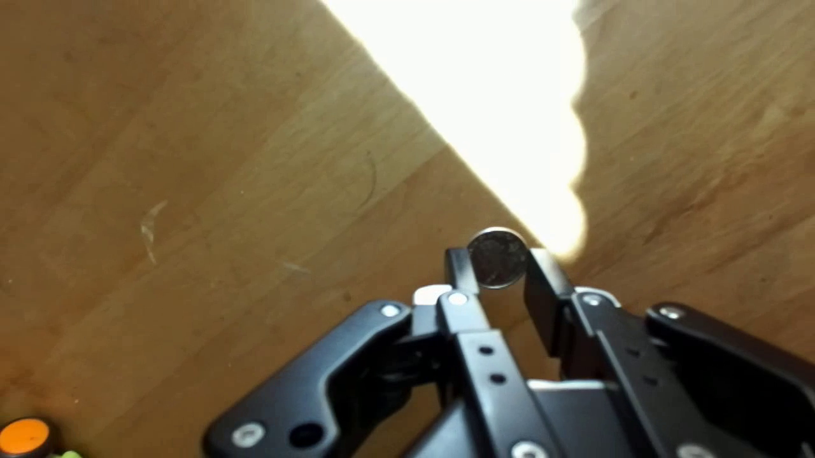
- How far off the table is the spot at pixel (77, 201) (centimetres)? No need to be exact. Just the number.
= 0
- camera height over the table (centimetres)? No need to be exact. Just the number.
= 18
